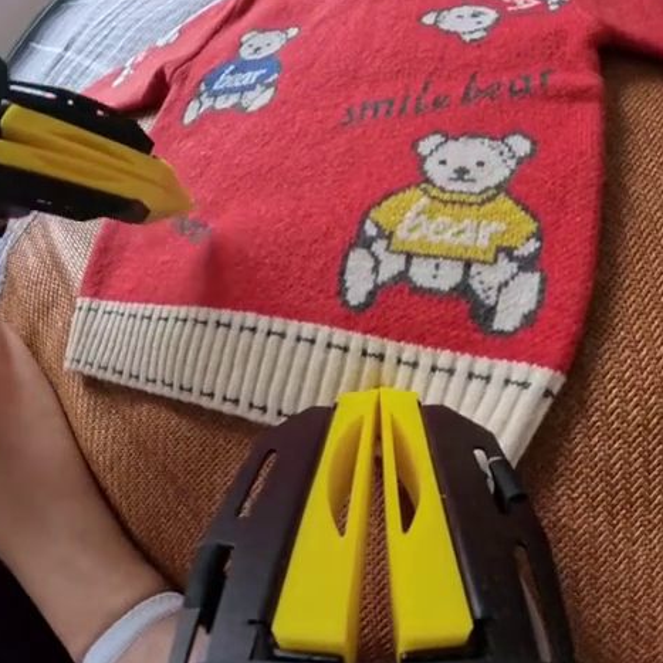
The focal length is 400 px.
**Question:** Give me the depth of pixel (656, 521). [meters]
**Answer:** Looks like 0.110 m.

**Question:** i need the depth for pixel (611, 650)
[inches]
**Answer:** About 3.8 in from the camera.

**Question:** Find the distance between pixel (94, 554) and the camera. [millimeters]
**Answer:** Pixel (94, 554) sits about 195 mm away.

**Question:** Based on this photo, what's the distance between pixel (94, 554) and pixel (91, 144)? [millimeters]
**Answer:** My estimate is 217 mm.

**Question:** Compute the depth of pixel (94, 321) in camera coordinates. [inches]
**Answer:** Its depth is about 10.6 in.

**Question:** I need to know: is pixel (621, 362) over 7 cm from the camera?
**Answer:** Yes

